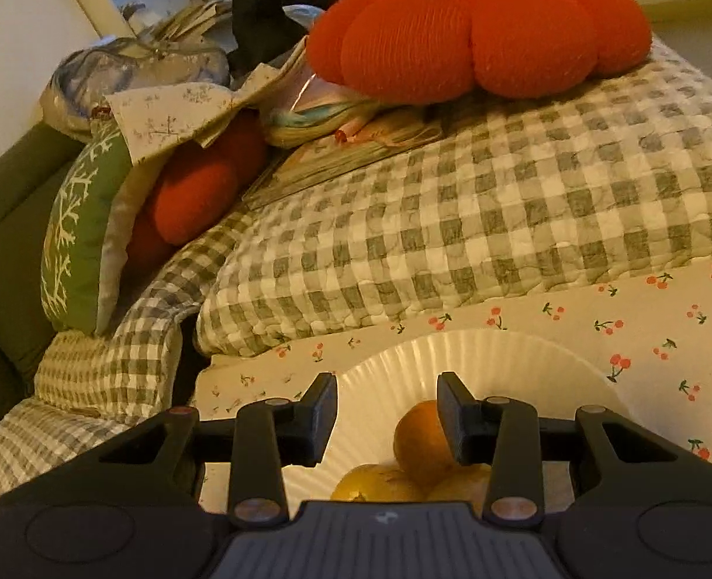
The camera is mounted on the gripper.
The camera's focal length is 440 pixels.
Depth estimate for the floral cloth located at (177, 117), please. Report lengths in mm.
I'd estimate 501 mm.

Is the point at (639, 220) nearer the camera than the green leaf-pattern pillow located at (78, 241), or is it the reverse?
The point at (639, 220).

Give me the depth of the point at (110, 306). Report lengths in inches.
Looks like 18.5 in.

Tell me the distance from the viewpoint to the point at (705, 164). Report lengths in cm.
20.1 cm.

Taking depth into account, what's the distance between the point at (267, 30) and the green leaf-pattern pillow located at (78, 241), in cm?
I'd say 72.8 cm.

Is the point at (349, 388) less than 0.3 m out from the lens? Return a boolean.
true

